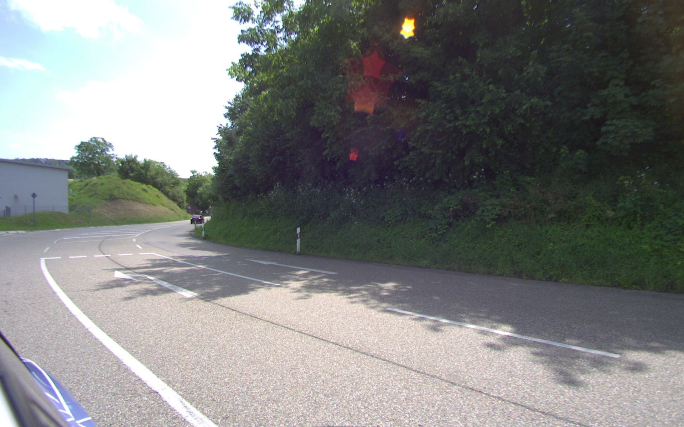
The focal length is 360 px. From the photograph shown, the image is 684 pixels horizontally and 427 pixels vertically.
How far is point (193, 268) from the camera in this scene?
34.4ft

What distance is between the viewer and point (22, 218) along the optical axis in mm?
33046

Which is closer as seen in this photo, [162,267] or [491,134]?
[162,267]

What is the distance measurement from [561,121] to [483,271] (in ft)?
18.0

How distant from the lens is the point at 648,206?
28.5 feet

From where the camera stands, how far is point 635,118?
9143mm

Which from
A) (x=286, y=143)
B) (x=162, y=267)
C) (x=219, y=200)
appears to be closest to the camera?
(x=162, y=267)

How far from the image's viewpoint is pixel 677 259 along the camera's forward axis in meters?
7.46

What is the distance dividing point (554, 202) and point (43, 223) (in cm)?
4271

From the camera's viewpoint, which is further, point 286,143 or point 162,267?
point 286,143

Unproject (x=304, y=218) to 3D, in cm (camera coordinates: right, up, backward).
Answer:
(-158, -28, -1737)

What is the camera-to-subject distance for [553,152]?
11.3 metres

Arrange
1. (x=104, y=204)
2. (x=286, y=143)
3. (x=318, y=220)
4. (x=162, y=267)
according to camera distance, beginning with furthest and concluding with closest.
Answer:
1. (x=104, y=204)
2. (x=286, y=143)
3. (x=318, y=220)
4. (x=162, y=267)

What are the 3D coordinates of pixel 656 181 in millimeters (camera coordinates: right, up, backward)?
(8062, 764, -8951)

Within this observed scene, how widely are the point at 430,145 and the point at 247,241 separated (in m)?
11.5

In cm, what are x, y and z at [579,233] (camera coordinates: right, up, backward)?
(619, -53, -908)

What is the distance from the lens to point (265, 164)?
70.4 feet

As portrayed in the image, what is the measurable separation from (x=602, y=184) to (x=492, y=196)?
2.92 metres

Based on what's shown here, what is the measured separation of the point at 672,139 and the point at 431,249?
7.10 meters

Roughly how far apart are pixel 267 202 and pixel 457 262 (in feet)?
44.1

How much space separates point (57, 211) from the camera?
142ft

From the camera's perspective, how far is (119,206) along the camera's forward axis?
182 feet

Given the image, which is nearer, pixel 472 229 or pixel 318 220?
pixel 472 229
